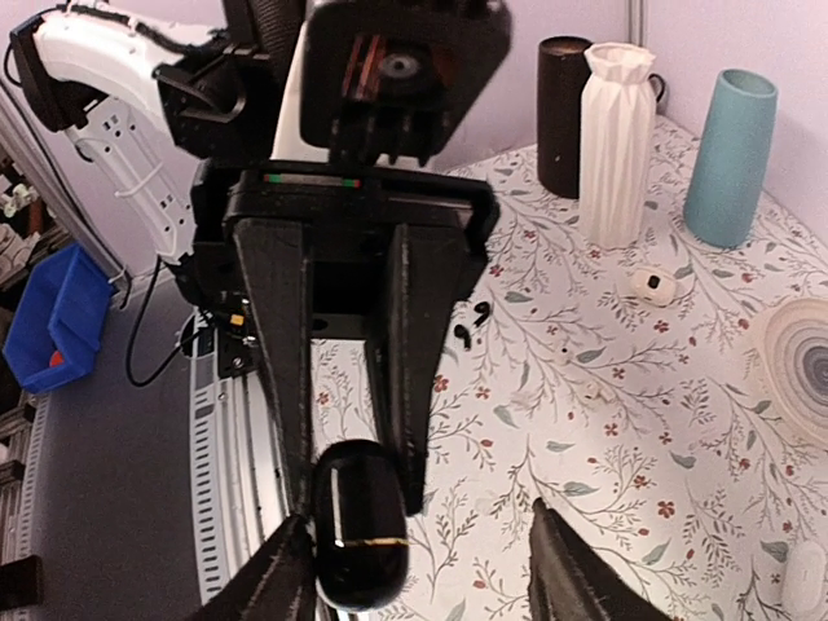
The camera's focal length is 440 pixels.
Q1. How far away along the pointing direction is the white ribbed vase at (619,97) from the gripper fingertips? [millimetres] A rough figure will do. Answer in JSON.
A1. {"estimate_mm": 350}

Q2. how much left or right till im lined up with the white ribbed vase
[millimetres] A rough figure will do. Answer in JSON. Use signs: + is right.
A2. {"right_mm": 196}

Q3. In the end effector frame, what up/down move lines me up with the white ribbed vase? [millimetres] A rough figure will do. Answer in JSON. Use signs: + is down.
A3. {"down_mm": -117}

